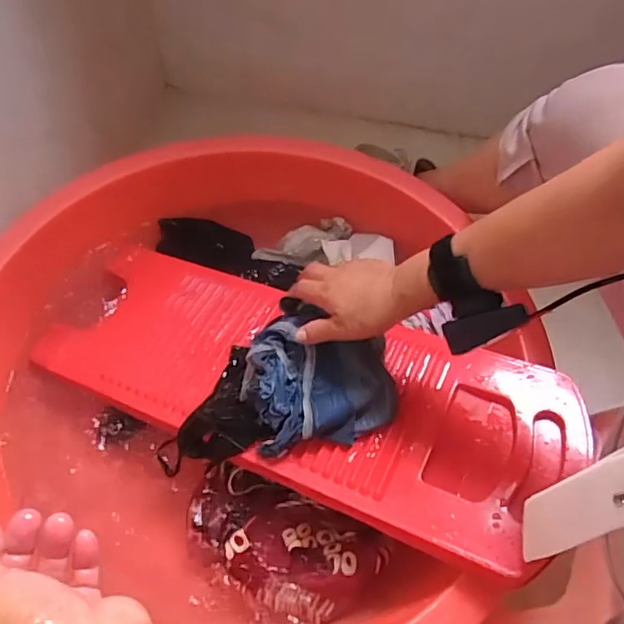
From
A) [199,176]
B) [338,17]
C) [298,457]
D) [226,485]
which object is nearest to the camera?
[298,457]

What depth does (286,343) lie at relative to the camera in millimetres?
556

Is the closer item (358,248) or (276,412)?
(276,412)

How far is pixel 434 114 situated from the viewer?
99.5 cm

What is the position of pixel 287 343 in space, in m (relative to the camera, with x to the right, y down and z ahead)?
(-0.025, 0.033, 0.557)

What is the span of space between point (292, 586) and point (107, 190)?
1.789 ft

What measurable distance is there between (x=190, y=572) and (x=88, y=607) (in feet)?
1.213

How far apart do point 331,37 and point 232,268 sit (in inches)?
18.34

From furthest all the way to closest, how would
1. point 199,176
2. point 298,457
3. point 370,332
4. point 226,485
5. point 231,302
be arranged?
point 199,176
point 231,302
point 226,485
point 298,457
point 370,332

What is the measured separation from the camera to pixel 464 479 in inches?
20.09

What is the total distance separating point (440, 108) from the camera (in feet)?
3.215

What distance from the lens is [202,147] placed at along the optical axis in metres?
0.745

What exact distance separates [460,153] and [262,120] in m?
0.409

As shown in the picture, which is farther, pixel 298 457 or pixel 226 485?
pixel 226 485

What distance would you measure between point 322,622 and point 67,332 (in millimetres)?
461

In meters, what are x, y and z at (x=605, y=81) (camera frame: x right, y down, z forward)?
(0.286, -0.225, 0.522)

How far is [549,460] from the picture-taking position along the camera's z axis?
1.689ft

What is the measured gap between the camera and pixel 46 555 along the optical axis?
0.984 feet

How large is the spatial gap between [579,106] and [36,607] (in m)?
0.588

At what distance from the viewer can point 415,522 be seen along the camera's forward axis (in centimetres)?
48.7

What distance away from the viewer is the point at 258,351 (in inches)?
21.73

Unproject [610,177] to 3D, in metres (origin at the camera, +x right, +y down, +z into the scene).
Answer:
(0.194, -0.088, 0.349)
